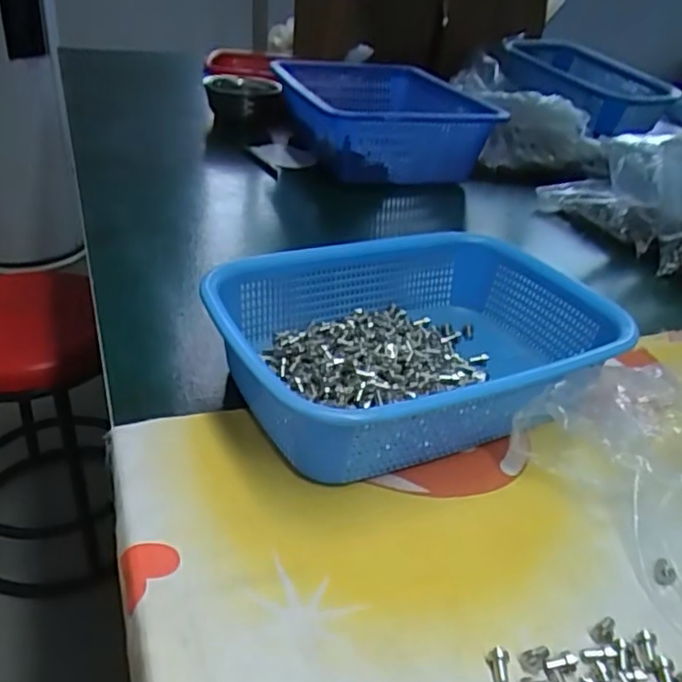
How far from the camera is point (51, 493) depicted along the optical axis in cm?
146.3

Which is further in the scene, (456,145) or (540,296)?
(456,145)

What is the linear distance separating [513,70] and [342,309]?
86.5 centimetres

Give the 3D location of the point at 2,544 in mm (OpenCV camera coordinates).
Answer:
(-605, 363, 1147)

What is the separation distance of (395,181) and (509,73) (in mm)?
475

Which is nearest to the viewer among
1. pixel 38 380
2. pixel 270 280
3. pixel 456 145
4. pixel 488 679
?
pixel 488 679

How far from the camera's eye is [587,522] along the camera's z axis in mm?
384

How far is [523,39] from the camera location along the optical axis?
3.882 ft

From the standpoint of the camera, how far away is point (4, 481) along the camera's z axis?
1465mm

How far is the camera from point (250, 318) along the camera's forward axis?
0.508 meters

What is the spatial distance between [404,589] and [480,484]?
102mm

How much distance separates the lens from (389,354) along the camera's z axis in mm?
479

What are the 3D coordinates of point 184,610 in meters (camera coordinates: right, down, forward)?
(-0.077, 0.132, 0.315)

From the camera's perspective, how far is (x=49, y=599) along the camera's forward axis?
1147mm

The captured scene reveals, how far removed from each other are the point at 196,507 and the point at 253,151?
735 mm

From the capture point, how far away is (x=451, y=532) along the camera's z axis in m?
0.372

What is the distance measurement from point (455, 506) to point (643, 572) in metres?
0.108

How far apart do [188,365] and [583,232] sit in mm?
551

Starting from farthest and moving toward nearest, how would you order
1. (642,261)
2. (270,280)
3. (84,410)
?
(84,410) → (642,261) → (270,280)

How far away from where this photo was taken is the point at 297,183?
2.978 feet

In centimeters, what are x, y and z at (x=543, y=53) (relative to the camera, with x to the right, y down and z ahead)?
(37.3, -53.1, 118.4)

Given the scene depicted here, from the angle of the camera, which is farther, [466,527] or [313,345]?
[313,345]
